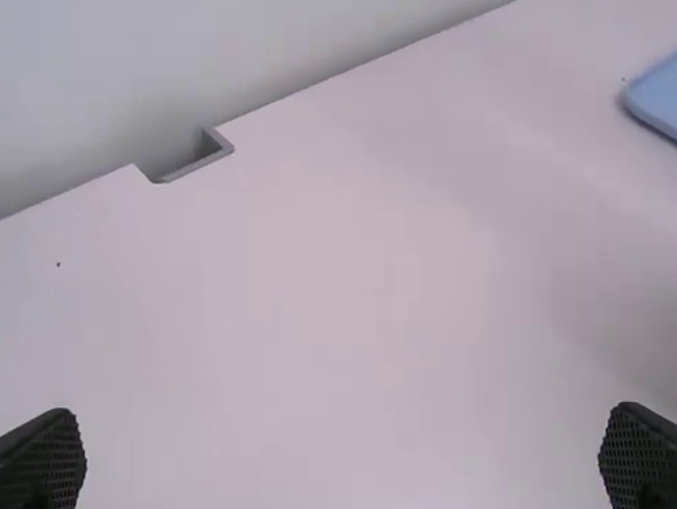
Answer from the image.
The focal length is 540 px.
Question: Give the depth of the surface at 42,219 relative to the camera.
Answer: 33.9 centimeters.

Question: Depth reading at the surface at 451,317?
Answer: 33.0 centimeters.

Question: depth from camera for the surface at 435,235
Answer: 37.0 centimeters.

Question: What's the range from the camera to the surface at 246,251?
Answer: 34.2 centimeters.

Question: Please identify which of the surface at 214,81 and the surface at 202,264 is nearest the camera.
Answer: The surface at 202,264.

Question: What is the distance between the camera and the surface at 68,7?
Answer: 30.6 centimeters.

